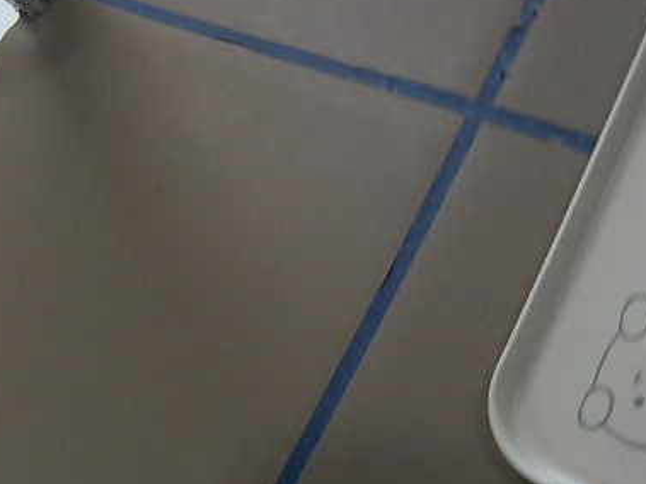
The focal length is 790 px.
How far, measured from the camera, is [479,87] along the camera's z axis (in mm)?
414

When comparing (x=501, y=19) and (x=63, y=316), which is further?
(x=63, y=316)

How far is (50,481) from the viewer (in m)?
0.426

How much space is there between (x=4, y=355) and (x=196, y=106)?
198 mm

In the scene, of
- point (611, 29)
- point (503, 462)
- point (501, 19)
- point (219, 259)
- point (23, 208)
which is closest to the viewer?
point (503, 462)

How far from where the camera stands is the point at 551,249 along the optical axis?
366mm

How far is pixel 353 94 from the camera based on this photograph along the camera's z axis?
44.7cm

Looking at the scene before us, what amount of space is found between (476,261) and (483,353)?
4.4cm

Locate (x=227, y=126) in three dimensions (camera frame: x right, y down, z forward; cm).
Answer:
(-6.0, -7.2, 49.2)

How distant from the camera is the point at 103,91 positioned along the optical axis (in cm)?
56.0

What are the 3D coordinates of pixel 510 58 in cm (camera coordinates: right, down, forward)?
(9.7, -9.5, 41.1)

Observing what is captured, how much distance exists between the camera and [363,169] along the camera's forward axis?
43.3cm

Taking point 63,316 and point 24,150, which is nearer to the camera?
point 63,316

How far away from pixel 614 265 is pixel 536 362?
0.054 m

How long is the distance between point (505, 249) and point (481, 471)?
0.336ft

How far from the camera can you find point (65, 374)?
0.466 m

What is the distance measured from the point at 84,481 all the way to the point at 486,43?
315mm

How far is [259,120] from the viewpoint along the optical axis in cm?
47.9

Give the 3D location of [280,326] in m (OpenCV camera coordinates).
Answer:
(-0.023, 0.046, 0.432)

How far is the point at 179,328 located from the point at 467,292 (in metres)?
0.170

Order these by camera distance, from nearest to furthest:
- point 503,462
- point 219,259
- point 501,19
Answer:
point 503,462 → point 501,19 → point 219,259

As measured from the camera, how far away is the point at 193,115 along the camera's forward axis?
51.1 cm

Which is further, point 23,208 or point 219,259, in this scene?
point 23,208
